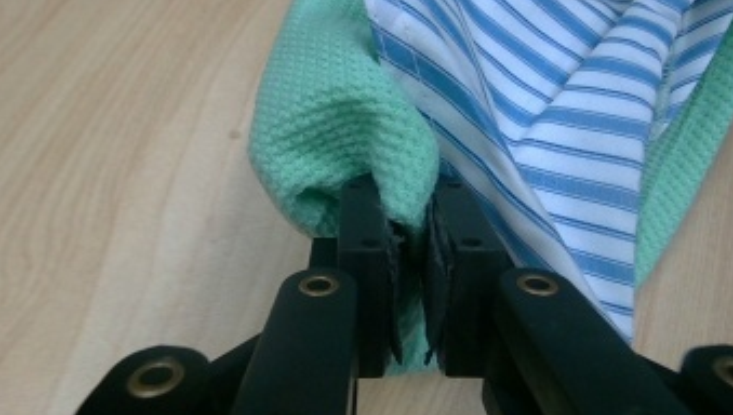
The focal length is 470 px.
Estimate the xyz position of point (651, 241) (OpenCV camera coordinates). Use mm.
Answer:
(93, 11, 151)

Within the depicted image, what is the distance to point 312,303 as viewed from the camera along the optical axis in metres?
0.069

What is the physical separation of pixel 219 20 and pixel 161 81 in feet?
0.119

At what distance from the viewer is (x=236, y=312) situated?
0.479 feet

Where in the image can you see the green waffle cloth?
(342, 113)

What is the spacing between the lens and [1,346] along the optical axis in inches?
5.56

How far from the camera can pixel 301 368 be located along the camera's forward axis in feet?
0.190

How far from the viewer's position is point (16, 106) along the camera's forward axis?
6.97 inches

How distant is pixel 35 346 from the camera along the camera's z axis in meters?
0.141

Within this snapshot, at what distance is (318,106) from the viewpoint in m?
0.091

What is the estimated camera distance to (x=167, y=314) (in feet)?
0.477

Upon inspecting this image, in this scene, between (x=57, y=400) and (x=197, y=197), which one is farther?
(x=197, y=197)

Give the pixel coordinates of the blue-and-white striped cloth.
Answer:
(569, 100)

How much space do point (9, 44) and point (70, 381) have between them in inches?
5.50

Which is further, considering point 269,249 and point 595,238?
point 269,249

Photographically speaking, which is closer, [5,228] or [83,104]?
[5,228]

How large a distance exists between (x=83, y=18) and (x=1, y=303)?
0.390 ft

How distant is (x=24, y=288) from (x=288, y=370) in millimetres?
135

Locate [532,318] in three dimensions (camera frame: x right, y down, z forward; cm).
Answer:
(2.2, 1.5, 6.1)
